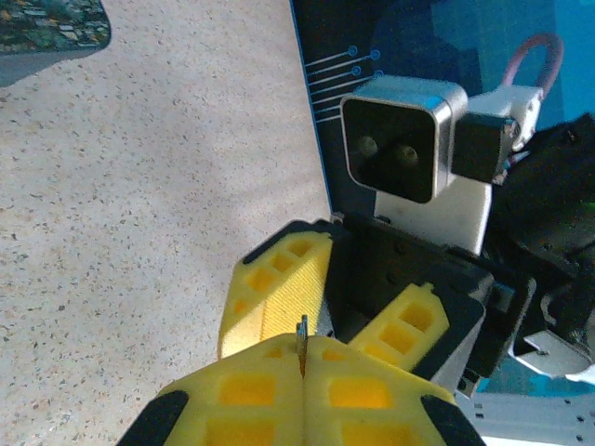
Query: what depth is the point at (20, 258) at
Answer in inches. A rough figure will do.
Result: 8 in
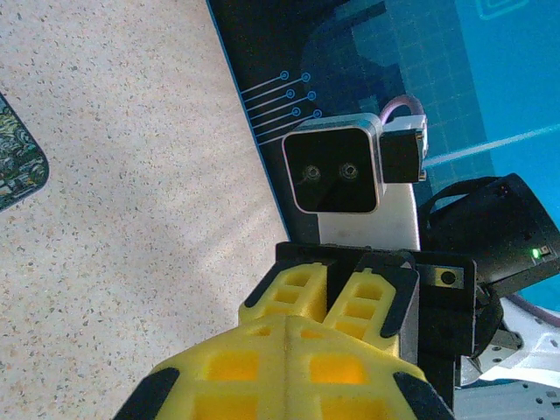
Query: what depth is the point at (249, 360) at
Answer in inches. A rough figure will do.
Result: 3 in
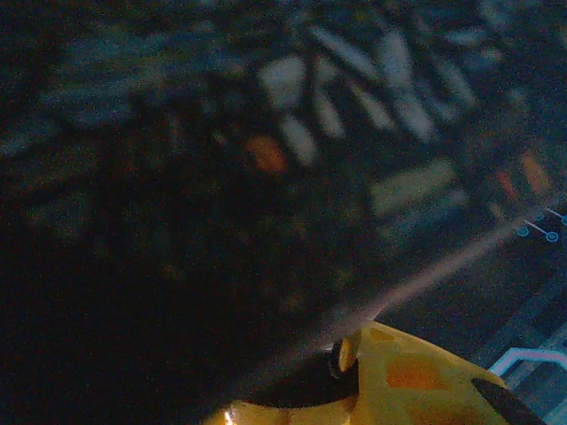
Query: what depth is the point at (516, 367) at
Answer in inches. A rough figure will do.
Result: 23 in
